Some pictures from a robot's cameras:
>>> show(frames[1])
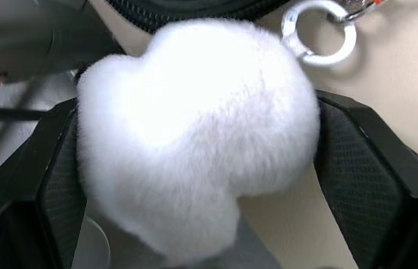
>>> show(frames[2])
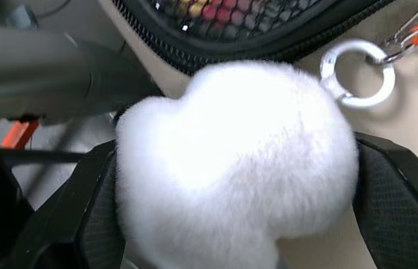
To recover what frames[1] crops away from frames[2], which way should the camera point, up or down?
up
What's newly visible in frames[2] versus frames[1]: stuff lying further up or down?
up
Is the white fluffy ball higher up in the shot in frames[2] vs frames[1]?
no
